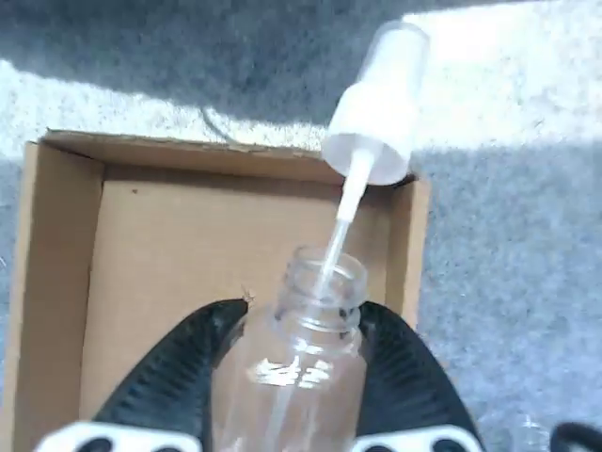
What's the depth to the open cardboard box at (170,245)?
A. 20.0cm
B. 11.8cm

A. 20.0cm

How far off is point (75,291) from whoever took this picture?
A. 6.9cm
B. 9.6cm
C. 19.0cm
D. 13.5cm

C. 19.0cm

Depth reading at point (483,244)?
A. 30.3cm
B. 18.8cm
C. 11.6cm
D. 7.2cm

B. 18.8cm

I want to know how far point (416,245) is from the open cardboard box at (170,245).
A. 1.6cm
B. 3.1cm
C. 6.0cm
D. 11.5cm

D. 11.5cm

